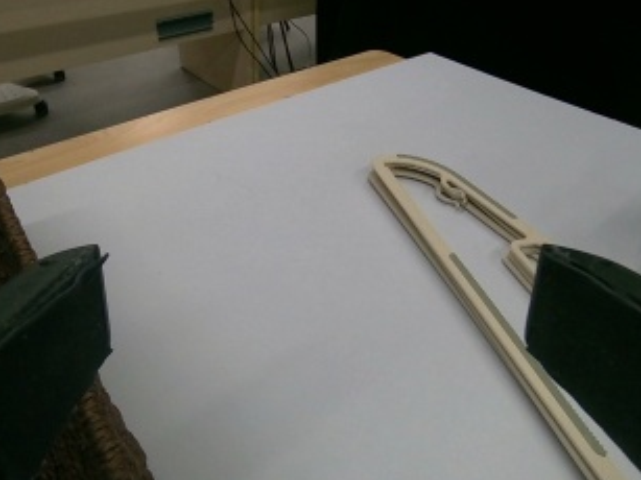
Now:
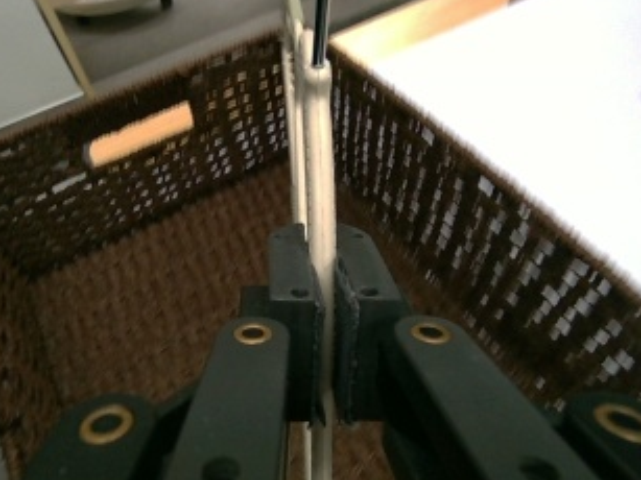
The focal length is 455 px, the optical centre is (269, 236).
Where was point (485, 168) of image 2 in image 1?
[14, 226]
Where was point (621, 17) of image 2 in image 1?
[363, 114]
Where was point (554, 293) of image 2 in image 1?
hidden
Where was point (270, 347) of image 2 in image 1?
on the gripper
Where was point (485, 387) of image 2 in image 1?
on the gripper
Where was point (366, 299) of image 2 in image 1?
on the gripper
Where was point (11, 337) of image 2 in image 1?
out of view
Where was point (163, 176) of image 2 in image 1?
out of view
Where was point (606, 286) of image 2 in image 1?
hidden
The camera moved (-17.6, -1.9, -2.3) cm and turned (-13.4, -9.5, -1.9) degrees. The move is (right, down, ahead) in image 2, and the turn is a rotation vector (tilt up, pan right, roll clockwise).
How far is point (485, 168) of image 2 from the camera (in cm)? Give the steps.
Match in image 1: (14, 226)
Lens distortion: small
With the camera's turn undone = (14, 226) rotated by (13.4, 9.5, 1.9) degrees = (101, 115)
Disparity in x = 101 - 485 = -384 px
Pixels from centre = 101 - 269 = -168 px
Depth = (focal length * move right - pixels from centre * move ahead) / disparity = (455 * (-17.6) - (-168) * (-2.3)) / (-384) = (-8008 - 386.4) / (-384) = -8394.4 / (-384) = 21.9 cm
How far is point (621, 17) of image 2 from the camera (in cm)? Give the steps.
Match in image 1: (363, 114)
Lens distortion: small
With the camera's turn undone = (363, 114) rotated by (13.4, 9.5, 1.9) degrees = (466, -16)
Disparity in x = 466 - 621 = -155 px
Pixels from centre = 466 - 269 = 197 px
Depth = (focal length * move right - pixels from centre * move ahead) / disparity = (455 * (-17.6) - 197 * (-2.3)) / (-155) = (-8008 - (-453.1)) / (-155) = -7554.9 / (-155) = 48.7 cm
